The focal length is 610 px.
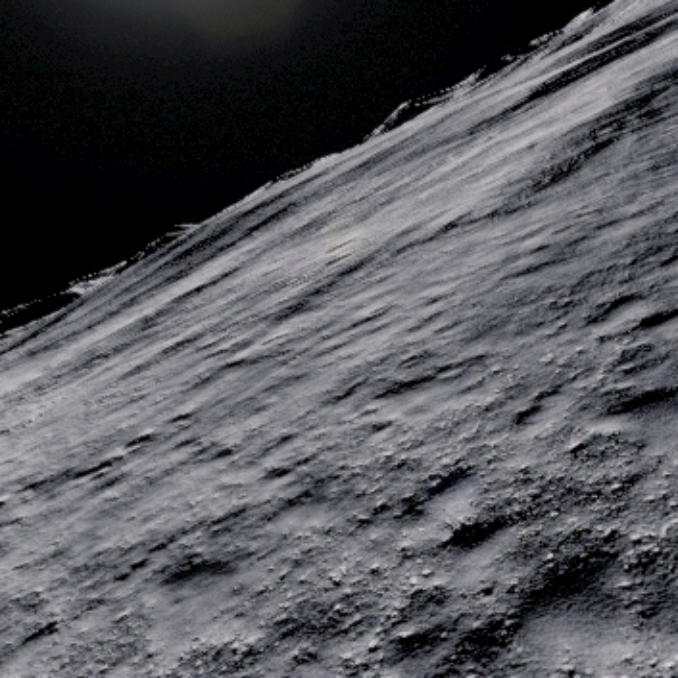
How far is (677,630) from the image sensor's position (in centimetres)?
402

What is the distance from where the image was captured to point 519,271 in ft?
39.7

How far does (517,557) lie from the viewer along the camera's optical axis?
17.5 feet

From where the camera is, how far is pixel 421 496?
22.6 feet

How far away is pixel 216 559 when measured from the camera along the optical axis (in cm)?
791

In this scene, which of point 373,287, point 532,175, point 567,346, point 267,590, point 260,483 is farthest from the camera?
point 532,175

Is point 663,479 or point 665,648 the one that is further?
point 663,479

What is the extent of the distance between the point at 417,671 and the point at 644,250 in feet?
26.7

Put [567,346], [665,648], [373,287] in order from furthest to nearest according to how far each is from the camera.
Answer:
[373,287] > [567,346] > [665,648]

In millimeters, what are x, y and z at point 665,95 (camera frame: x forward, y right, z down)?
(20298, 11223, -8354)

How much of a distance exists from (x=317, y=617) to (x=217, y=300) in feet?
87.7

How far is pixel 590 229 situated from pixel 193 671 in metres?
10.7

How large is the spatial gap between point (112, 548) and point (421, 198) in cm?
2103

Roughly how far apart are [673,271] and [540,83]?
4226cm

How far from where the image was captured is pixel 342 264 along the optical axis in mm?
22858

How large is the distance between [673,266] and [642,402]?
3.70m

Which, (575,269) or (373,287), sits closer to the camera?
(575,269)

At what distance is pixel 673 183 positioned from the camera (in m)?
12.6

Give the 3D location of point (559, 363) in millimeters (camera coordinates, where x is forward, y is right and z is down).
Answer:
(8050, 2992, 339)

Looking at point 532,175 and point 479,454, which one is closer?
point 479,454

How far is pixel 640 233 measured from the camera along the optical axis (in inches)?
428

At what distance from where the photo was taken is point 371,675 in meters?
5.01

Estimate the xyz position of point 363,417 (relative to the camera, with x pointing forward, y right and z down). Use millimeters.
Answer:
(9568, 419, 1233)
